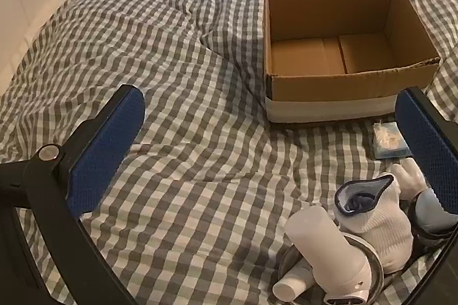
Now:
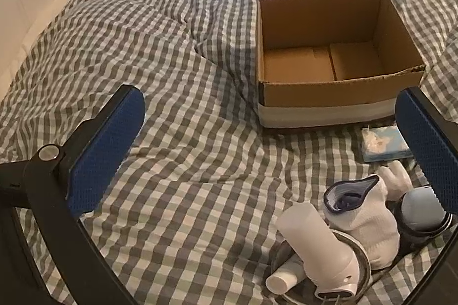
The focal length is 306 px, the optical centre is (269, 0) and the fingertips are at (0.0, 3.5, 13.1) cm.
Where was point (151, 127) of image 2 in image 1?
[153, 123]
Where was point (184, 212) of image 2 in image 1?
[187, 213]
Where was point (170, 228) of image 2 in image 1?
[171, 231]
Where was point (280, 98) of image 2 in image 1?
[288, 91]
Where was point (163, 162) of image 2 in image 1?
[165, 159]
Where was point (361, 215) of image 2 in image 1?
[374, 217]
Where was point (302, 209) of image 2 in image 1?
[312, 214]
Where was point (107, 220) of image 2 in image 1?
[106, 221]
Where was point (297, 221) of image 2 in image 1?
[307, 226]
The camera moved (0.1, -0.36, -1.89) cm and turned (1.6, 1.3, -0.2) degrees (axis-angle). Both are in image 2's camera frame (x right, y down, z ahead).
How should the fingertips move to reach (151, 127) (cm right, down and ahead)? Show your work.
Match in image 1: (153, 123)
Lens distortion: too large to triangulate
Depth by eye ≈ 31.1 cm
Right of the camera ≈ -13.6 cm
Down from the camera ≈ 14.6 cm
Offset = (right, down, depth) - fingertips = (-13.6, 14.6, 31.1) - (0.0, 3.5, 13.1) = (-13.6, 11.1, 18.0) cm
Between the fingers? no
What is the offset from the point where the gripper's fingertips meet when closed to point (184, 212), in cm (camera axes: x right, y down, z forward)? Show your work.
Match in image 1: (187, 213)
Lens distortion: significant, but it mostly cancels in the depth
Corrected for the turn = (187, 213) rotated by (-1.6, -1.3, 0.2) degrees = (177, 227)
Shift in y = 227 - 212 = 15 px
Pixels from centre = 227 - 0 = 227 px
Depth = (focal length * move down - pixels from centre * move ahead) / shift = (306 * (-0.36) - 227 * (-1.89)) / 15 = (-110.16 - (-429.03)) / 15 = 318.87 / 15 = 21.3 cm
Right of the camera ≈ -7.4 cm
Down from the camera ≈ 18.5 cm
Offset = (right, down, depth) - fingertips = (-7.4, 18.5, 21.3) - (0.0, 3.5, 13.1) = (-7.4, 15.0, 8.2) cm
Between the fingers? no
